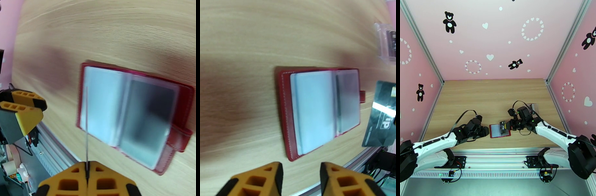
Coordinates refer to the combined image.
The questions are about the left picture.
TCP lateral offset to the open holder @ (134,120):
right: 50 millimetres
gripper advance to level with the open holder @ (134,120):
61 millimetres
